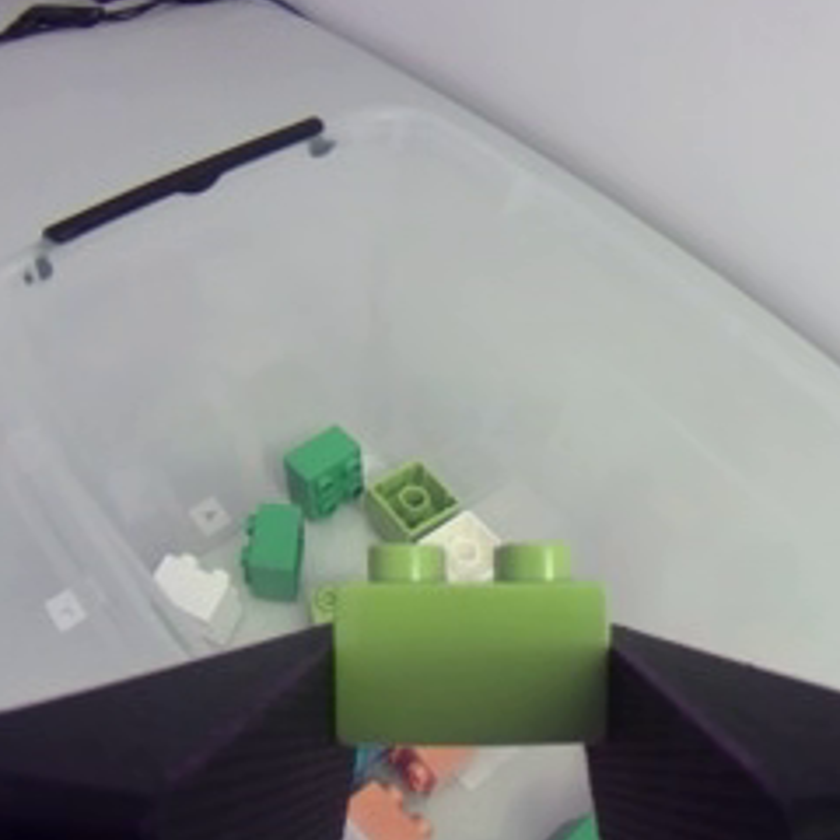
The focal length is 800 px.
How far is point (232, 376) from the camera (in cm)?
29.7
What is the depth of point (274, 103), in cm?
61.1
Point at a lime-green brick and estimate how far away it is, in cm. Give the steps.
Location: (460, 663)
Endpoints: (334, 645), (607, 645)
Size in the image = 607 - 334 = 273 px
Real size ≈ 3.2 cm
Depth = focal length × real size / size in the image = 800 × 3.2 / 273 = 9.4 cm
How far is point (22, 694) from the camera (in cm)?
29.3
